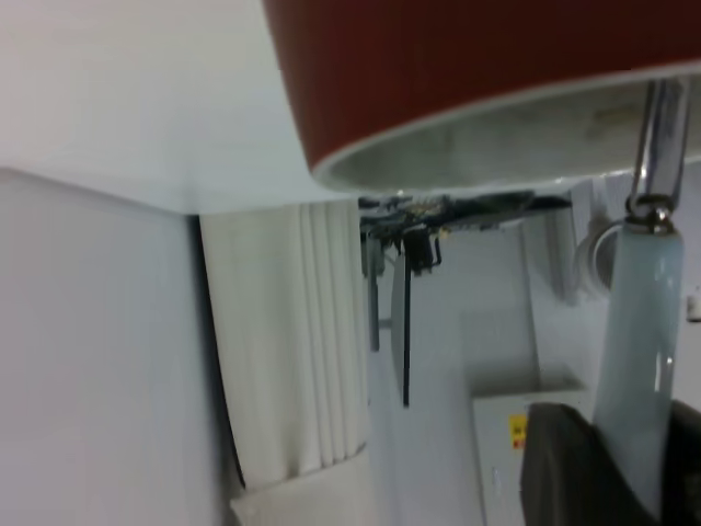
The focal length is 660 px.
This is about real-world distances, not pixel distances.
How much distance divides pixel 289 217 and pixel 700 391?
2.110 metres

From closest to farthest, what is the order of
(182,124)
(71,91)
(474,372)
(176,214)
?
1. (71,91)
2. (182,124)
3. (176,214)
4. (474,372)

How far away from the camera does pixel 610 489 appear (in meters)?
0.094

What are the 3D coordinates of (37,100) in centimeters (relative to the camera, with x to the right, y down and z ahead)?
(-14.2, -7.8, 31.0)

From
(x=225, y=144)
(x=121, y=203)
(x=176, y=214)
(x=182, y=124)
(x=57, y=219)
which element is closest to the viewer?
(x=182, y=124)

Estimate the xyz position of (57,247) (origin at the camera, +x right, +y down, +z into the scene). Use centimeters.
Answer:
(-20.4, -1.6, 47.7)

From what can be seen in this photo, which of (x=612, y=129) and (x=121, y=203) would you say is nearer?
(x=612, y=129)

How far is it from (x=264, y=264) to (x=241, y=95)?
0.405 meters

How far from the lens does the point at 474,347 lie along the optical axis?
2.488 m

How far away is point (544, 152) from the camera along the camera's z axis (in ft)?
0.441

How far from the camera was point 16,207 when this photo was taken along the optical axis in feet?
1.427

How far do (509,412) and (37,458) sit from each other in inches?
86.59

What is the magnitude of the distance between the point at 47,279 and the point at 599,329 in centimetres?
224.7

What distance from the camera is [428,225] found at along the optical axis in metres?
1.594

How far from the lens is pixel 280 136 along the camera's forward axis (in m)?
0.420

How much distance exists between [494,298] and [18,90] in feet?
7.548

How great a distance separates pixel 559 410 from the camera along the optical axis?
0.389 ft

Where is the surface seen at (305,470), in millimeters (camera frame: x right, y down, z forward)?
(-44, 222, 736)

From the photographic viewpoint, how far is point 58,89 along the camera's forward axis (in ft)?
0.980

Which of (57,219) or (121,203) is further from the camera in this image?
(121,203)

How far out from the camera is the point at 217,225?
0.729 m

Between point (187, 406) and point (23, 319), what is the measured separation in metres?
0.285

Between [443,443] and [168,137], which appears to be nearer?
[168,137]
